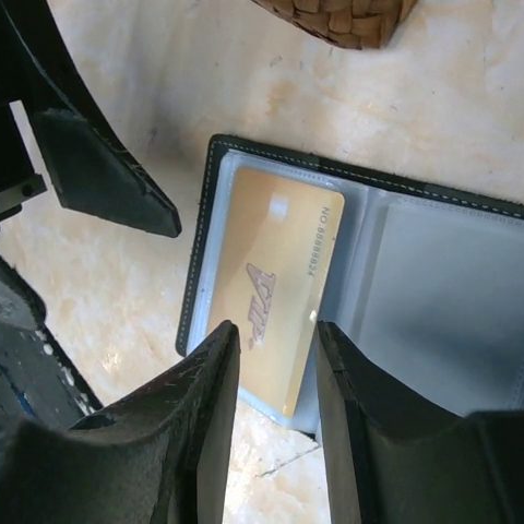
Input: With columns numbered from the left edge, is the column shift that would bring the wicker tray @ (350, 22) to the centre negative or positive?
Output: negative
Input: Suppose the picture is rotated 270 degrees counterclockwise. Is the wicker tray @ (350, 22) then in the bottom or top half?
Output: bottom
